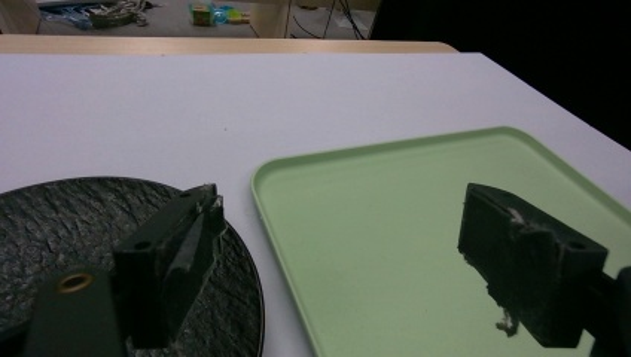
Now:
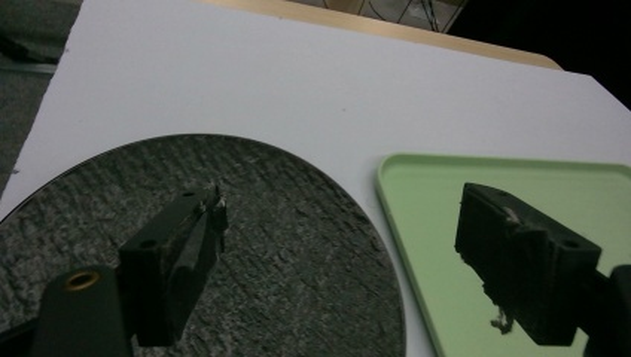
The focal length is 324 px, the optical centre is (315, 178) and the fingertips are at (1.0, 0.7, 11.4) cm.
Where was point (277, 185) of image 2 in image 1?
[140, 214]
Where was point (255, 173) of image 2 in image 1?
[116, 207]
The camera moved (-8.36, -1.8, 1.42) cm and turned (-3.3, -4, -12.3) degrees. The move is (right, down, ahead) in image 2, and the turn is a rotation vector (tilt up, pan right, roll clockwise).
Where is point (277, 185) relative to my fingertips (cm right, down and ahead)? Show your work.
Same point in image 1: (140, 214)
Lens distortion: small
Corrected for the turn = (140, 214) rotated by (3.3, 4, 12.3) degrees = (167, 160)
Shift in x = 167 - 277 = -110 px
Pixels from centre = 167 - 315 = -148 px
Depth = (focal length * move right - pixels from centre * move ahead) / shift = (324 * (-8.36) - (-148) * 1.42) / (-110) = (-2708.64 - (-210.16)) / (-110) = -2498.48 / (-110) = 22.7 cm
Right of the camera = (x - centre x) * depth / focal length = (277 - 315) * 22.7 / 324 = -2.7 cm
Down from the camera = (y - centre y) * depth / focal length = (185 - 178) * 22.7 / 324 = 0.5 cm
Offset = (right, down, depth) - fingertips = (-2.7, 0.5, 22.7) - (1.0, 0.7, 11.4) = (-3.7, -0.2, 11.3) cm
Between the fingers? no
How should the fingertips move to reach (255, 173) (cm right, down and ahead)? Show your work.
Same point in image 1: (116, 207)
Lens distortion: small
Corrected for the turn = (116, 207) rotated by (3.3, 4, 12.3) degrees = (146, 149)
Shift in x = 146 - 255 = -109 px
Pixels from centre = 146 - 315 = -169 px
Depth = (focal length * move right - pixels from centre * move ahead) / shift = (324 * (-8.36) - (-169) * 1.42) / (-109) = (-2708.64 - (-239.98)) / (-109) = -2468.66 / (-109) = 22.6 cm
Right of the camera = (x - centre x) * depth / focal length = (255 - 315) * 22.6 / 324 = -4.2 cm
Down from the camera = (y - centre y) * depth / focal length = (173 - 178) * 22.6 / 324 = -0.3 cm
Offset = (right, down, depth) - fingertips = (-4.2, -0.3, 22.6) - (1.0, 0.7, 11.4) = (-5.2, -1.0, 11.2) cm
Between the fingers? no
